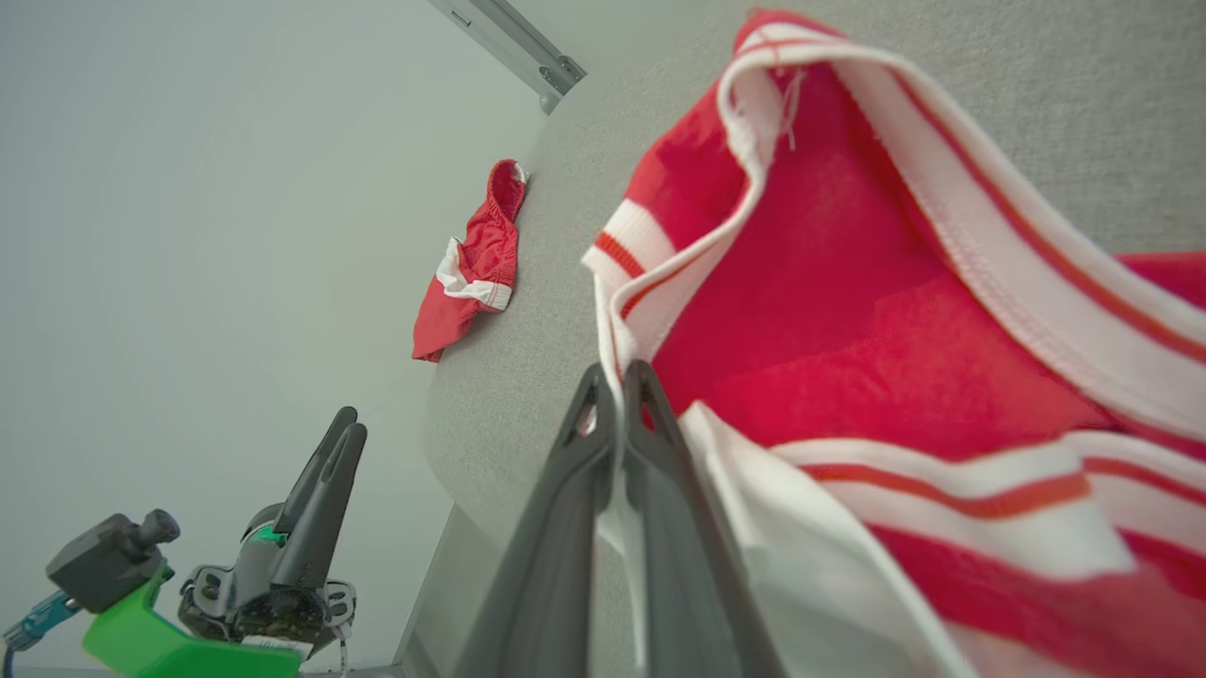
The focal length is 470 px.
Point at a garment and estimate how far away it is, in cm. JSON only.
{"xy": [471, 285], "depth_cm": 42.6}
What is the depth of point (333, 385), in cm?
79.4
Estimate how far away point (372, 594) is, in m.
0.854
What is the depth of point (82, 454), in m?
0.612
